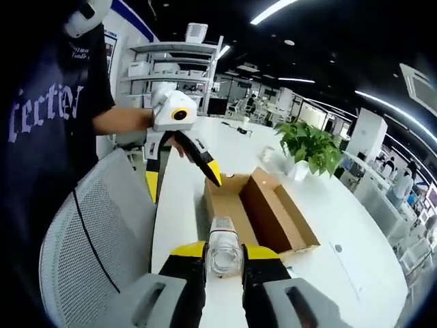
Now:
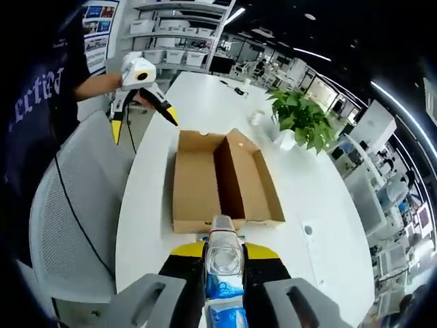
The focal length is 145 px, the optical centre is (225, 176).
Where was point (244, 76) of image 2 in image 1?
[238, 115]
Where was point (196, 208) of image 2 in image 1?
hidden
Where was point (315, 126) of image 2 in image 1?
[324, 152]
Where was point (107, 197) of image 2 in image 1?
[135, 247]
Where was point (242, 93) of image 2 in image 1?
[245, 132]
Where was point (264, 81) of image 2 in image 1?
[257, 117]
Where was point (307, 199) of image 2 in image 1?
[330, 221]
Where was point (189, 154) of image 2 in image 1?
[216, 197]
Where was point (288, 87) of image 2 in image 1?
[280, 118]
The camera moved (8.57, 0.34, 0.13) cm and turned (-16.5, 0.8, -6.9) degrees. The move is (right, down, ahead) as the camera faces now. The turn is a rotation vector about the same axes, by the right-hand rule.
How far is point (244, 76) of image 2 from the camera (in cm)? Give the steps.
In image 1: (238, 115)
Lens distortion: too large to triangulate
Depth ≈ 441.8 cm
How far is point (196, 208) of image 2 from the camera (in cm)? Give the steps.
In image 1: hidden, so can't triangulate
Depth ≈ 37.4 cm
